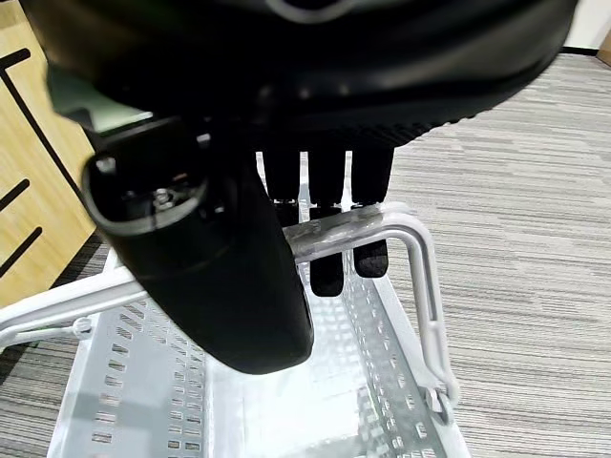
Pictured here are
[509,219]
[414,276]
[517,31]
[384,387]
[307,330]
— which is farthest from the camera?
[509,219]

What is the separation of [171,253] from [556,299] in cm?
90.7

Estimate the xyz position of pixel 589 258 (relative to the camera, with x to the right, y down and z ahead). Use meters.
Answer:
(0.779, 0.054, 0.786)

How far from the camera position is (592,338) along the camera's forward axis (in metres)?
0.621

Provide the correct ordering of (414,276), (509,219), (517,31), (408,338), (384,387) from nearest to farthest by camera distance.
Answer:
(517,31), (414,276), (408,338), (384,387), (509,219)

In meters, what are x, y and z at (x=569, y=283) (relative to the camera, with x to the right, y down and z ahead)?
(0.666, 0.115, 0.724)

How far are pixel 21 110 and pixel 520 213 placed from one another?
1271mm

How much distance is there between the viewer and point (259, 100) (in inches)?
2.03

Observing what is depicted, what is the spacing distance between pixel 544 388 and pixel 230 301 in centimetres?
73.4

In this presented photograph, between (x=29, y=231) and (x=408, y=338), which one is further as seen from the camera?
(x=29, y=231)

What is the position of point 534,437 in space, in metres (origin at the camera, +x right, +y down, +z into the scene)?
(0.399, 0.348, 0.497)

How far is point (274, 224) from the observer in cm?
6.9

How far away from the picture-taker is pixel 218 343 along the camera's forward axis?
7.3 cm

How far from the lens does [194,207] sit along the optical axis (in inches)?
2.07

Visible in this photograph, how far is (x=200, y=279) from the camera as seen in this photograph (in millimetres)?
60

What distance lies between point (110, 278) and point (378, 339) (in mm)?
254

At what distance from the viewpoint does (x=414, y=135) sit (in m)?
0.074

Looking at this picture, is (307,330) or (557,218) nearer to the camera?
(307,330)

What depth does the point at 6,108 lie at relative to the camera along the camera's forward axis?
481 mm

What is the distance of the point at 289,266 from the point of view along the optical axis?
75mm

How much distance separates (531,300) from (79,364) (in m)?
0.859

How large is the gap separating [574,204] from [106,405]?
128.7 centimetres

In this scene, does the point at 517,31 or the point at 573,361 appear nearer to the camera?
the point at 517,31
